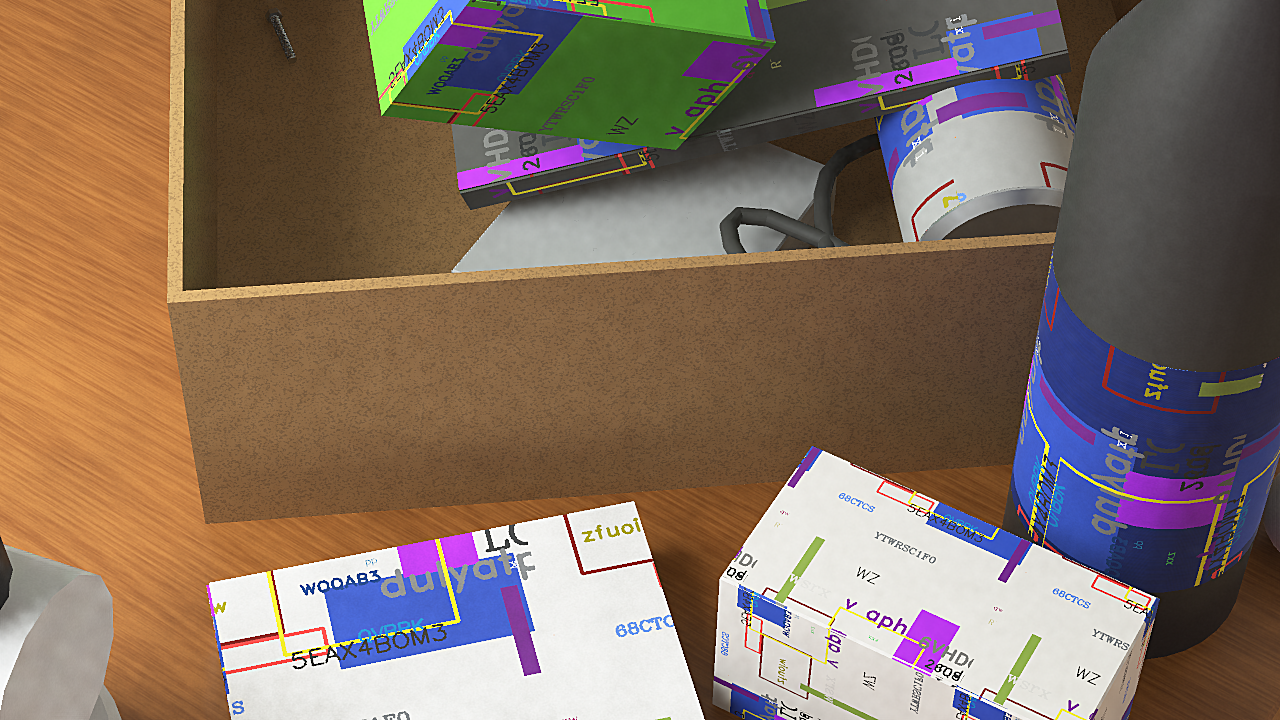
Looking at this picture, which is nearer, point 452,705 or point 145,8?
point 452,705

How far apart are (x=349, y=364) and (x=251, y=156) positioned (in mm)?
209

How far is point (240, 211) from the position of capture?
1.099 m

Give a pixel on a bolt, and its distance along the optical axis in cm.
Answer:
(281, 34), 116.2 cm

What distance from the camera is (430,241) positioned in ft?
3.572

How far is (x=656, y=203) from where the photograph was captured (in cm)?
106.8

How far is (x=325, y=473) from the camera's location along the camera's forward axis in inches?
38.65

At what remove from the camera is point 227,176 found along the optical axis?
111.2 cm

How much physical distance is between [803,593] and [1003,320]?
13.7 centimetres

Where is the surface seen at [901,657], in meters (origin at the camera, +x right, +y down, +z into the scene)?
(0.084, 0.096, 0.871)

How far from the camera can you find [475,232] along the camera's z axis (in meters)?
1.093

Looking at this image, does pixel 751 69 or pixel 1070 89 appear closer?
pixel 751 69

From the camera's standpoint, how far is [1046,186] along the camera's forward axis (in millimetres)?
985

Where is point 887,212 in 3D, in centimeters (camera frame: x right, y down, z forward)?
(10.1, -6.0, 110.3)

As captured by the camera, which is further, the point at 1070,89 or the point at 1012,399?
the point at 1070,89

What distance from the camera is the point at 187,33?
3.310 ft

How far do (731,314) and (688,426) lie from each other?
0.198 feet

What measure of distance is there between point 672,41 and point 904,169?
115mm
